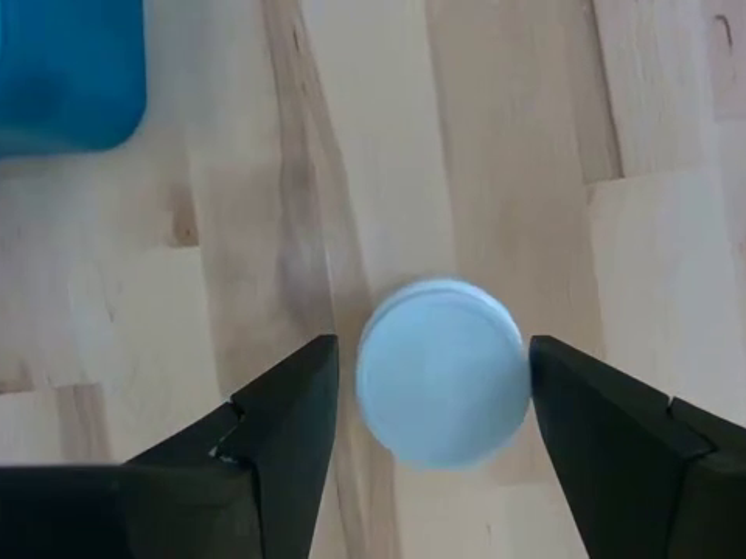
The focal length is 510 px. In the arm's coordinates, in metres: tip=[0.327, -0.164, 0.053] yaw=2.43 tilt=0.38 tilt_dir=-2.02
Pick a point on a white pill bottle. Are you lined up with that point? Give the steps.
White pill bottle: pixel (442, 392)
Spot straight below the gripper: (444, 364)
Error right in the image ~ 0.000 m
Error up in the image ~ -0.004 m
Image right, in the arm's axes = (cos(yaw), sin(yaw)) = (cos(2.43), sin(2.43)) = (-0.757, 0.653)
Image up, in the arm's axes = (-sin(yaw), cos(yaw)) = (-0.653, -0.757)
Move = error right * image right + error up * image up = 0.000 * (-0.757, 0.653) + (-0.004) * (-0.653, -0.757) = (0.003, 0.003) m
Target = tip + move = (0.327, -0.164) + (0.003, 0.003) = (0.330, -0.161) m
Length of the move = sqrt(0.003**2 + 0.003**2) = 0.004 m
Lined up (within 0.02 m)? 0.004 < 0.02, so yes
